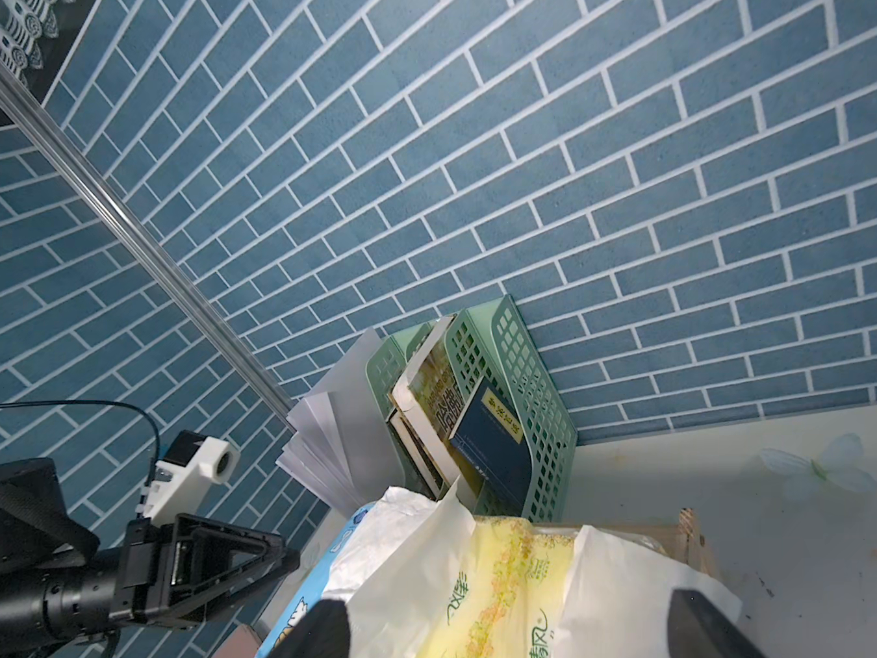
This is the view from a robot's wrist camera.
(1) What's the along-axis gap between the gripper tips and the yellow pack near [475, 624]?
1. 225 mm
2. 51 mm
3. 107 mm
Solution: 3
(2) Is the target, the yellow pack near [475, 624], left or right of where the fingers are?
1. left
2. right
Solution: 1
